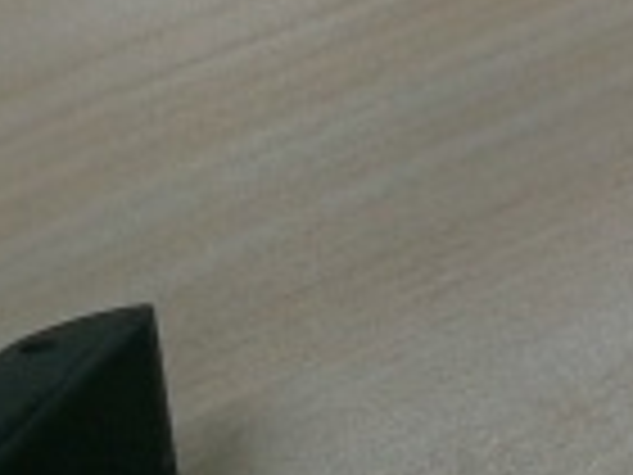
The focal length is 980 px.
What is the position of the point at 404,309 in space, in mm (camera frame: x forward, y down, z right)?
(109, 8, 10)

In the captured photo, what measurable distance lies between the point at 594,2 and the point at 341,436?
0.215ft

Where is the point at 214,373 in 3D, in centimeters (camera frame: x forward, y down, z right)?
(11.0, 1.5, -1.0)

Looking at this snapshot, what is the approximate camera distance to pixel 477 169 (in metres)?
0.116

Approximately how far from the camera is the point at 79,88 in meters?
0.133

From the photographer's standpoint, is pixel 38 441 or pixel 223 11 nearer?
pixel 38 441

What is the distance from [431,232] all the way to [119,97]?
44mm

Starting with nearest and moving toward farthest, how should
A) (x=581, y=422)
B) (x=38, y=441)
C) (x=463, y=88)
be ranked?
(x=38, y=441) → (x=581, y=422) → (x=463, y=88)

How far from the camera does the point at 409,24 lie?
0.129 m

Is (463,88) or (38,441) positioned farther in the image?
(463,88)

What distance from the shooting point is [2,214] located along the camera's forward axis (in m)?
0.125

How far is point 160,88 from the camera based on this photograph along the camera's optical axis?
0.430ft

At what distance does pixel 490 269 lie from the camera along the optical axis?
0.110 m

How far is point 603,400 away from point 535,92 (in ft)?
0.135

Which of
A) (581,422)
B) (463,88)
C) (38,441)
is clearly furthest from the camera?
(463,88)

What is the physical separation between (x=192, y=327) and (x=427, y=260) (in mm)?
27

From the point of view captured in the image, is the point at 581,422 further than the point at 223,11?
No

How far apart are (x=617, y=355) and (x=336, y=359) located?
3.0 cm

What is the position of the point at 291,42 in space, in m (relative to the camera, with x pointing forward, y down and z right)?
(0.131, -0.025, -0.002)

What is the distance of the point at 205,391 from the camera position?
10.9cm

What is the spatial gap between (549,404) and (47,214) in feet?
0.206

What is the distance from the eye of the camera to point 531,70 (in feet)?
0.400

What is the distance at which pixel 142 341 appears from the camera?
0.085 m
